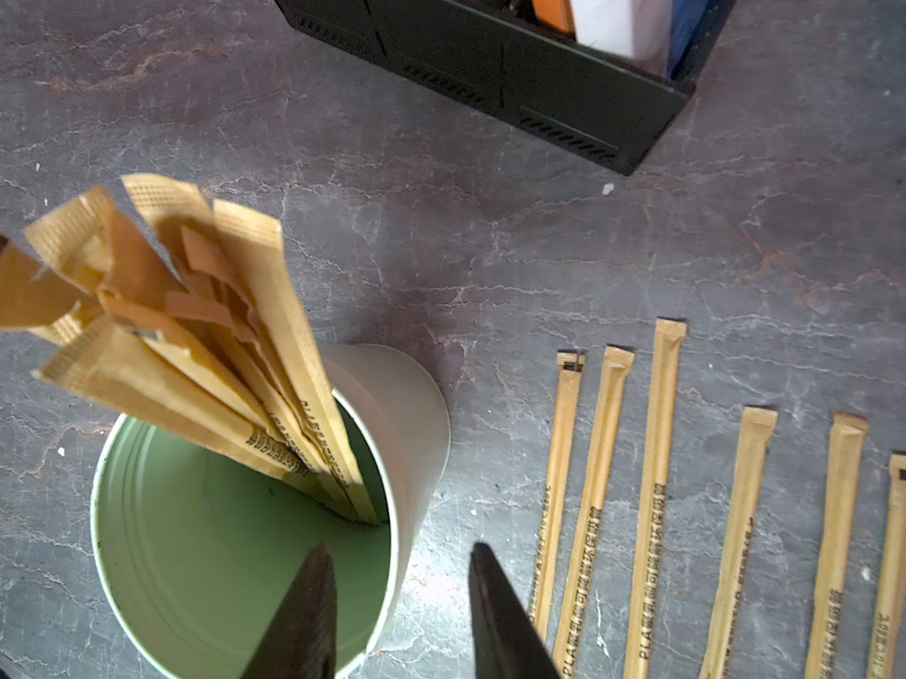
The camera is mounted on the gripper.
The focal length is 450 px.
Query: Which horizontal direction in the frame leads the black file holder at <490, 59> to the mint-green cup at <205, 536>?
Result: Left
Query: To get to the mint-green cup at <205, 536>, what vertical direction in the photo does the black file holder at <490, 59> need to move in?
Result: Down
